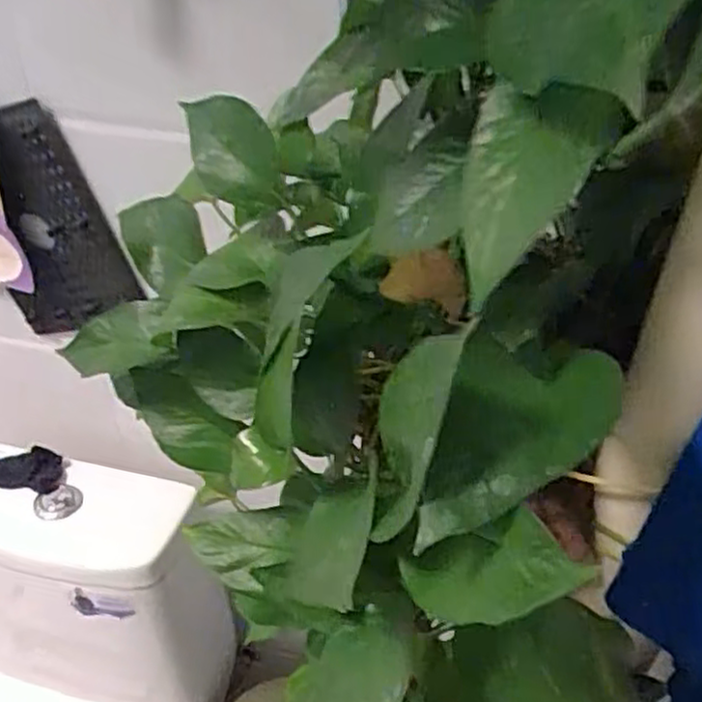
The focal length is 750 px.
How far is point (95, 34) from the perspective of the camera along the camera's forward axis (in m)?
0.715

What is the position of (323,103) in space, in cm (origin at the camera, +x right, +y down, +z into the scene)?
(-1.6, -14.2, 45.5)

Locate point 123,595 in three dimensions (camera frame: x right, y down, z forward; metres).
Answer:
(-0.295, 0.317, 0.938)

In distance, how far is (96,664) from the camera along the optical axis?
3.605ft

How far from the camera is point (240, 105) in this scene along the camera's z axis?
406 mm

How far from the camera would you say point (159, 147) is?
79.3 cm

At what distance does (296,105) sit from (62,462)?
71.4 centimetres

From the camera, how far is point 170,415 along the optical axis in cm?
45.7

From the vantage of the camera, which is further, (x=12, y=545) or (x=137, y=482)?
(x=137, y=482)

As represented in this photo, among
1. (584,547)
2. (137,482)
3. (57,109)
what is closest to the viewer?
(584,547)

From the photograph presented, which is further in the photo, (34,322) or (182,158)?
(34,322)

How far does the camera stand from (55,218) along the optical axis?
2.846ft

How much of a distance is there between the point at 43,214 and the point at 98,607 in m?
0.495

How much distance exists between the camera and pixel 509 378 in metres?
0.285

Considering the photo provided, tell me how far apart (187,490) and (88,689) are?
0.388 metres

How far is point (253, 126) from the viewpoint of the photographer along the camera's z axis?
0.398 metres

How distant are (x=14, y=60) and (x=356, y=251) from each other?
0.579m

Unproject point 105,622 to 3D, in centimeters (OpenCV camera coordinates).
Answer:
(-37.7, 41.7, 110.8)

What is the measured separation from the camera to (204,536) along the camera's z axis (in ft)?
1.569

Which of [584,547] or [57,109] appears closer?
[584,547]

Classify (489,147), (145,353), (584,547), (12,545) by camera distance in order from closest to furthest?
(489,147), (584,547), (145,353), (12,545)

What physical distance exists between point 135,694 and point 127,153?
2.514 feet
